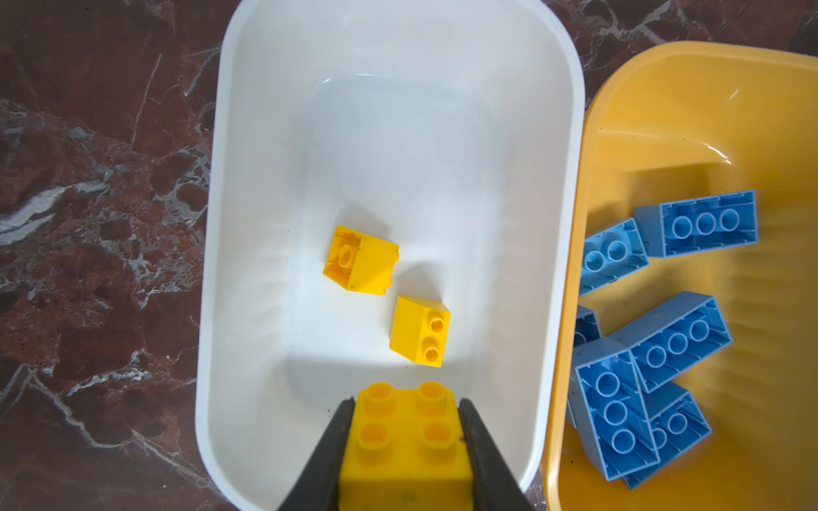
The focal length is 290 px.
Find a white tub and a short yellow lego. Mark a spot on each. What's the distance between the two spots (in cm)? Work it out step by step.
White tub: at (398, 114), depth ≈ 18.7 cm
Short yellow lego: at (421, 316), depth ≈ 16.7 cm
Gap in the image plane ≈ 12.0 cm
Depth gap = 18.7 - 16.7 = 2.0 cm
Total distance = sqrt(gap in the image plane^2 + depth gap^2) = sqrt(12.0^2 + 2.0^2) = 12.2 cm
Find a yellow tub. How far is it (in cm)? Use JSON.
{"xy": [703, 118], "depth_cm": 17.6}
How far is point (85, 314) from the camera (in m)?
0.190
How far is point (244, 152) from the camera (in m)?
0.136
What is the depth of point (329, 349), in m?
0.195
